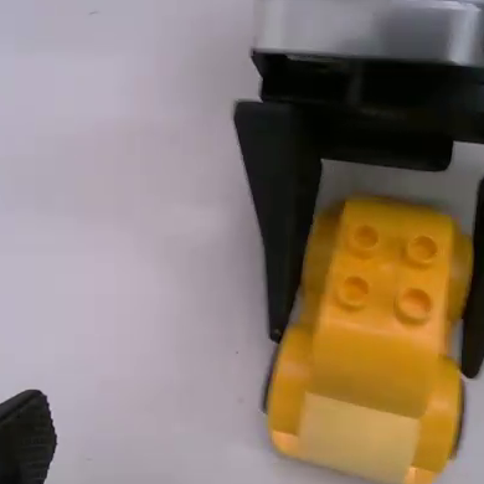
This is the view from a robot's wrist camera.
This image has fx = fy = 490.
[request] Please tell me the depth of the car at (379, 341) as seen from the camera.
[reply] About 13.8 cm.
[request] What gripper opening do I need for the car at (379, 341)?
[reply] Close to 5.0 cm.
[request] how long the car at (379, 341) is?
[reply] I'd guess 8.8 cm.
